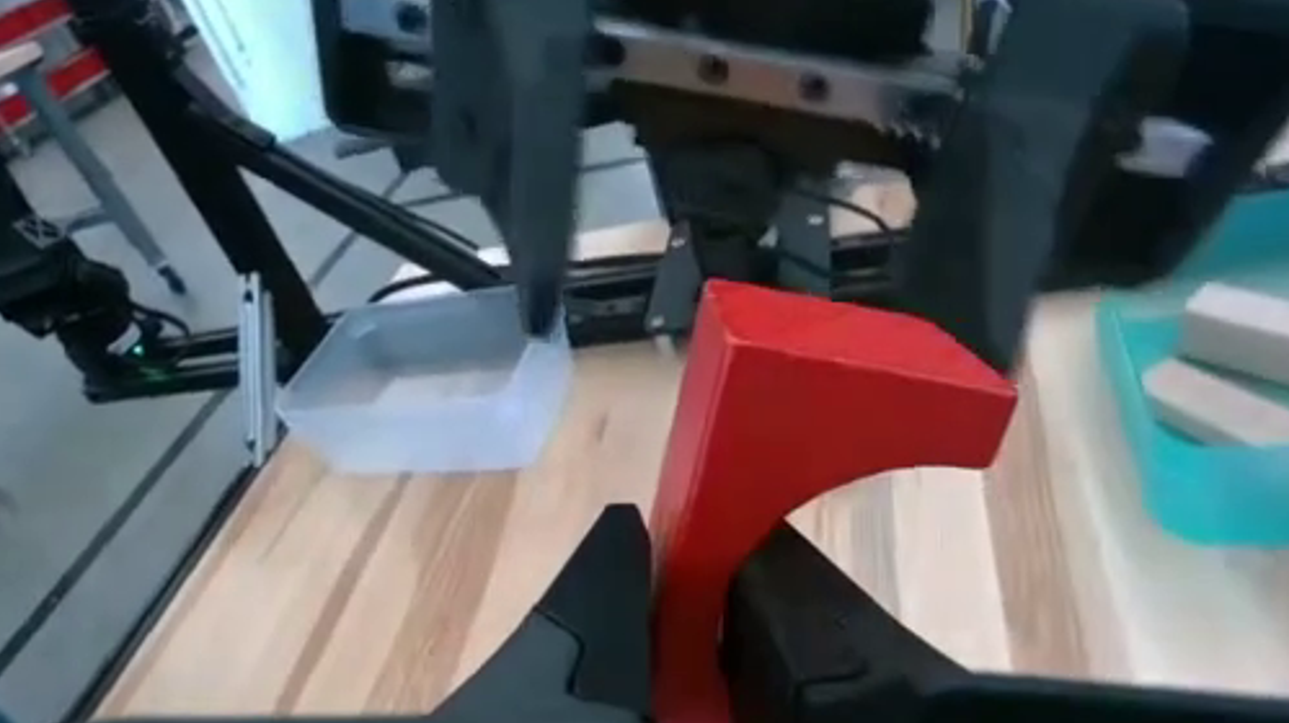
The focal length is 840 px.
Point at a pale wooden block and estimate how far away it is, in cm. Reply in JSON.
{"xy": [1261, 334], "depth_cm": 41.3}
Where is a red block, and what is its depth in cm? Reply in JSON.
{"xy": [835, 396], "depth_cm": 8.2}
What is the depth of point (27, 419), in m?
2.883
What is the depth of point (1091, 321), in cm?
49.4
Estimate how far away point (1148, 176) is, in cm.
16.1
